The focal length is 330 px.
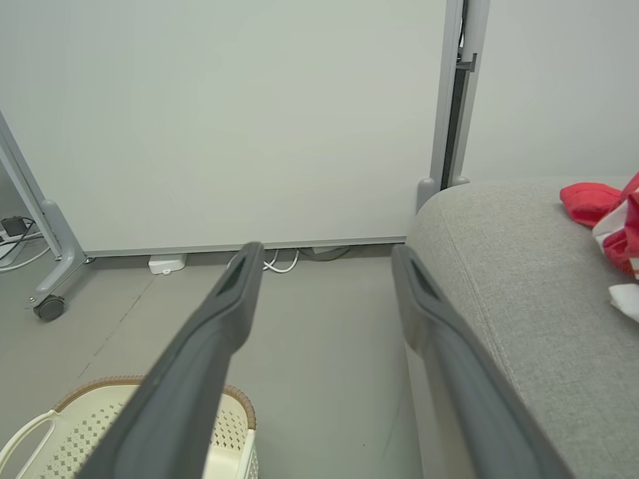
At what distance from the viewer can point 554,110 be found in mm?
653

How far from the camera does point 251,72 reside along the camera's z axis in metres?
0.651

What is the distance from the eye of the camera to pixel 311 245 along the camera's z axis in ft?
2.888

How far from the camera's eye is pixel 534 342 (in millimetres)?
240

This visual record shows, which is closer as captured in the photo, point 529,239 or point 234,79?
point 529,239

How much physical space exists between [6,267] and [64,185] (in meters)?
0.490

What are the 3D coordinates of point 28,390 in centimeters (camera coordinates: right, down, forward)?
(-59.3, 30.7, 64.8)

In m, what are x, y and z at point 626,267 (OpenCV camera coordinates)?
(0.256, 0.023, 0.253)

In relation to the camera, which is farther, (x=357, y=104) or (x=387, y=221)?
(x=387, y=221)

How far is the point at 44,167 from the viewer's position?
785 mm

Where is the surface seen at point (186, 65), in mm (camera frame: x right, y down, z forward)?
(-268, -349, 649)

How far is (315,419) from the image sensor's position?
1.819ft

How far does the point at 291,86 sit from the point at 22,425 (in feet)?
2.709

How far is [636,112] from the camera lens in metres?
0.636

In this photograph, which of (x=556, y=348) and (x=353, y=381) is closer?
(x=556, y=348)

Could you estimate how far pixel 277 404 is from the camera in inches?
22.87

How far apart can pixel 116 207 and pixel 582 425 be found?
3.166 feet

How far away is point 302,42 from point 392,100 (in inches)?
8.31

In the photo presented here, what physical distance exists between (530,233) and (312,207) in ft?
1.779

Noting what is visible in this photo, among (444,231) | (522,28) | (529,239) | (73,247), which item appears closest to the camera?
(529,239)

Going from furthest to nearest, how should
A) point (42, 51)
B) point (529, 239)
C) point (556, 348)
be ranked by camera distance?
1. point (42, 51)
2. point (529, 239)
3. point (556, 348)

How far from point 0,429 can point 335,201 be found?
803 mm

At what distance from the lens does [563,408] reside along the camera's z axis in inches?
7.80
